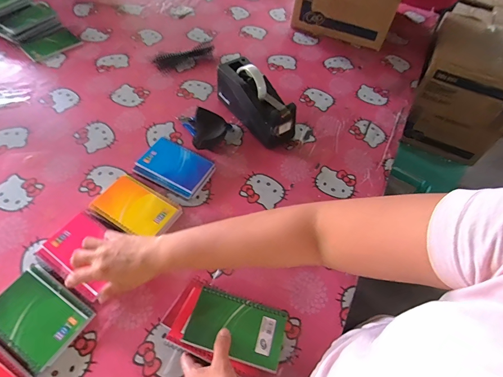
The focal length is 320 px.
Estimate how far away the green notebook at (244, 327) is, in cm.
45.1
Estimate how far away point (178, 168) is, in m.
0.615
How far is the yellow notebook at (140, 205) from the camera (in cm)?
56.7
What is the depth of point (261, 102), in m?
0.652
